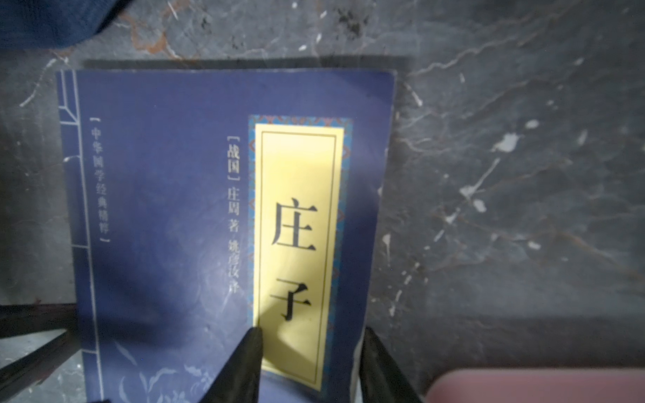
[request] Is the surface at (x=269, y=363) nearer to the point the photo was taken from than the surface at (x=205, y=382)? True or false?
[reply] True.
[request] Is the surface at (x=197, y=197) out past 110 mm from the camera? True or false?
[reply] False.
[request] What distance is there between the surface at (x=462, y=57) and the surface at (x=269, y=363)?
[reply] 108 mm.
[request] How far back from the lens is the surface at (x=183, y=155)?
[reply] 89 mm.
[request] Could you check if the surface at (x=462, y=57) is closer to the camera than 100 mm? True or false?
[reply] True.
